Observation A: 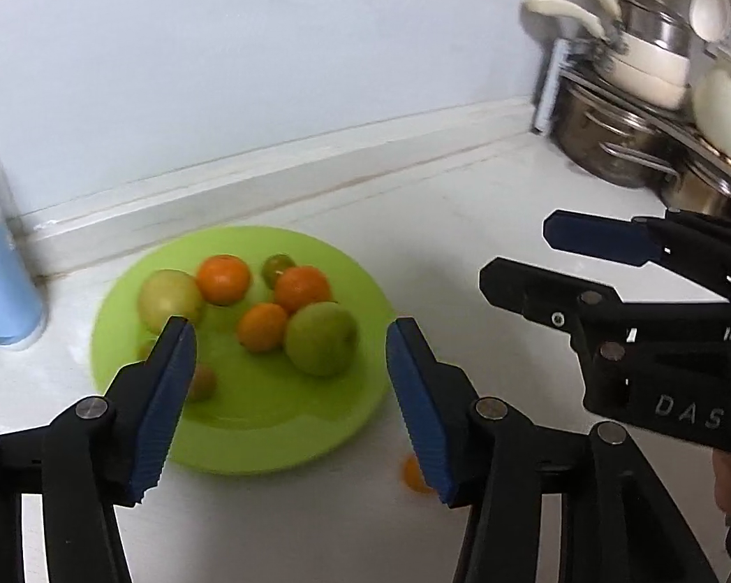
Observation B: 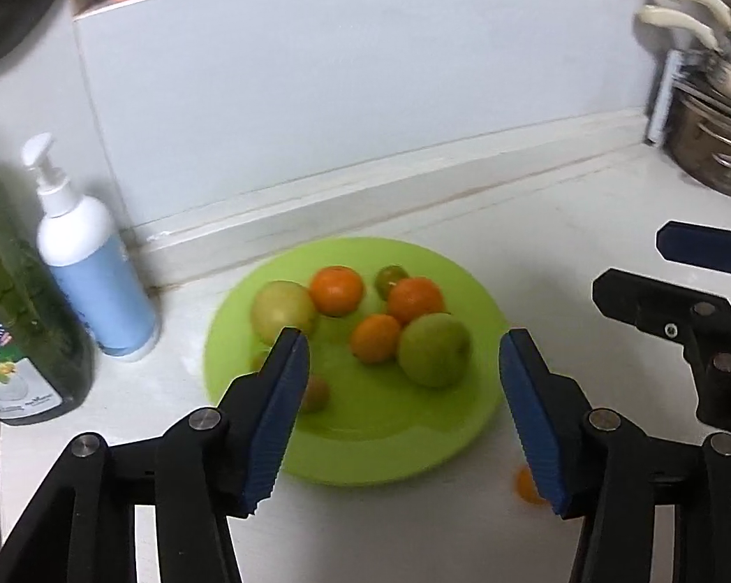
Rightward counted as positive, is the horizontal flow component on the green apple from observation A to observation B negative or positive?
positive
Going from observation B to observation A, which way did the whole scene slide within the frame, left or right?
left
